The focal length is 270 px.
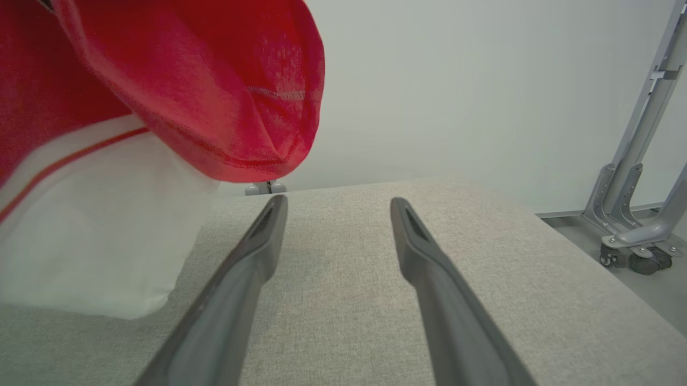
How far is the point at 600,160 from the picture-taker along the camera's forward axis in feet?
2.293

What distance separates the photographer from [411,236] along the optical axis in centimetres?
8.5

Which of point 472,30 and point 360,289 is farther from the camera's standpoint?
point 472,30

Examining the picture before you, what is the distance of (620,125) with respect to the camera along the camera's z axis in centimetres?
65.6

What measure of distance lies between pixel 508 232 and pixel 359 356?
225 mm

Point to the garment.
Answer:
[161, 80]

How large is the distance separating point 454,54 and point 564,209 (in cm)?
58.8

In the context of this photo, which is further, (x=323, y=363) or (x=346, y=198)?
(x=346, y=198)

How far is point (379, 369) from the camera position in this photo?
178 mm

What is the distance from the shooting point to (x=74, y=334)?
20.5 cm

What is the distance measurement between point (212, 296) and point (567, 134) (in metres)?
0.888

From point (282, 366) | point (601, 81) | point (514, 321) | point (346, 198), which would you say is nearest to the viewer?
point (282, 366)

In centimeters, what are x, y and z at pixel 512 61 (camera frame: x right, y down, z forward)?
(39.3, -29.3, 59.3)

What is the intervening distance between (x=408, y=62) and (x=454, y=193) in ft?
1.170

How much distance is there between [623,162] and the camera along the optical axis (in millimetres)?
673

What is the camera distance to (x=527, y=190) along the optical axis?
74.1cm

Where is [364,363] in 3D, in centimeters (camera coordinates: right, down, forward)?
(1.6, 12.3, 18.1)

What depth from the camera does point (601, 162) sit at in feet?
2.301
